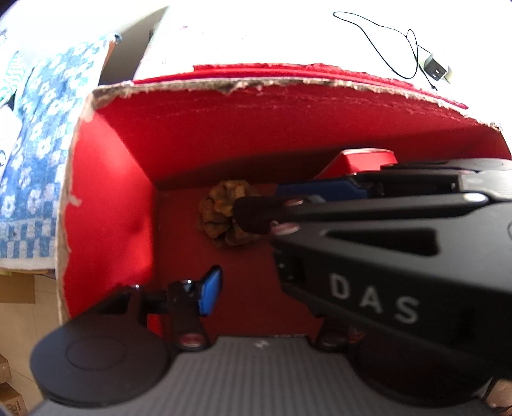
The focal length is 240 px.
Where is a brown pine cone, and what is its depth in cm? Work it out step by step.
Pixel: (217, 223)
Endpoints: (228, 180), (229, 245)
Size in the image = √((229 − 228)² + (245 − 180)²) = 65 px
Real size ≈ 4.9 cm
Depth = focal length × real size / size in the image = 240 × 4.9 / 65 = 18.1 cm
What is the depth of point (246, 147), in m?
0.15
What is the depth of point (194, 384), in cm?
4.2
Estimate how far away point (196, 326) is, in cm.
6.8
